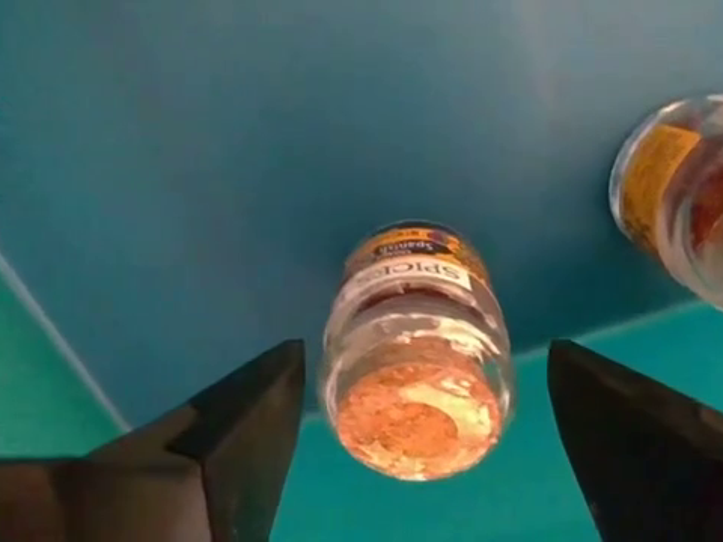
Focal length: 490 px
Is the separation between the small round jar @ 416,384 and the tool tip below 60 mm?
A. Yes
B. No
A
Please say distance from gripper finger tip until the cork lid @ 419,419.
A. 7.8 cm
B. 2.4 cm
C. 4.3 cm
B
